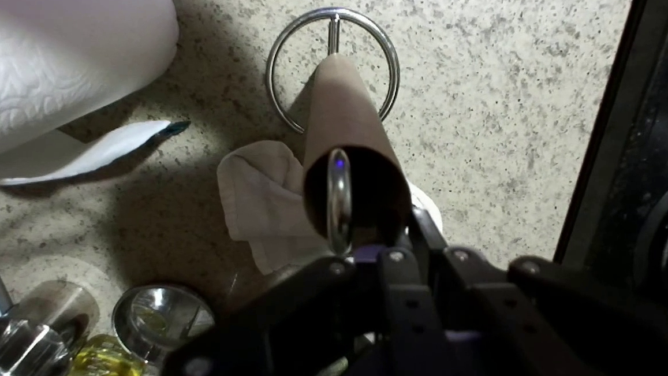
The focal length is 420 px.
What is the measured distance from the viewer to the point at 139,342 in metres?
0.54

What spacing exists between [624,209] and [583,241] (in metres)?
0.05

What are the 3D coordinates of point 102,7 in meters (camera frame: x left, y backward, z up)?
(0.146, -0.265, 0.114)

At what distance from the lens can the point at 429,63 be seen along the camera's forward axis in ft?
1.40

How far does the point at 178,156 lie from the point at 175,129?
0.03m

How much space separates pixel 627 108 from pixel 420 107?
195 millimetres

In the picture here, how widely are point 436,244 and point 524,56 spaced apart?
358 mm

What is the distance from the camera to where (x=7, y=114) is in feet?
0.64

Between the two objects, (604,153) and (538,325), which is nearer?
(538,325)

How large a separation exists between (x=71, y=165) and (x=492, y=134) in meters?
0.40

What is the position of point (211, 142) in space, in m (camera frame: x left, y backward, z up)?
(0.133, -0.455, 0.049)

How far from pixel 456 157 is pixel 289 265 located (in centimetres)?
22.7

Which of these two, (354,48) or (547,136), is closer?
(354,48)

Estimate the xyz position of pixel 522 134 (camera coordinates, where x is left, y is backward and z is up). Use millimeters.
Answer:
(-201, -457, 57)

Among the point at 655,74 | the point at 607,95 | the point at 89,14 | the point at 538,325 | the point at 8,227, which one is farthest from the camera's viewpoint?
the point at 8,227

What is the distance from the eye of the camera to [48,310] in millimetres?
476

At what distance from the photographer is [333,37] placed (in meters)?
0.41

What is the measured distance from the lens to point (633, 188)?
436 millimetres

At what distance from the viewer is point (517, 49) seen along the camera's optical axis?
422mm

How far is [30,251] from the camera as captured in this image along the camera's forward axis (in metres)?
0.50

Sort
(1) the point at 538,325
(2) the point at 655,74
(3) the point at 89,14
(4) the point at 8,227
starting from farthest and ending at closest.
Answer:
(4) the point at 8,227 → (2) the point at 655,74 → (3) the point at 89,14 → (1) the point at 538,325

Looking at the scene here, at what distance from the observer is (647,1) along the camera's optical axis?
15.44 inches

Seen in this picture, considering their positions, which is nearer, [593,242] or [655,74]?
[655,74]
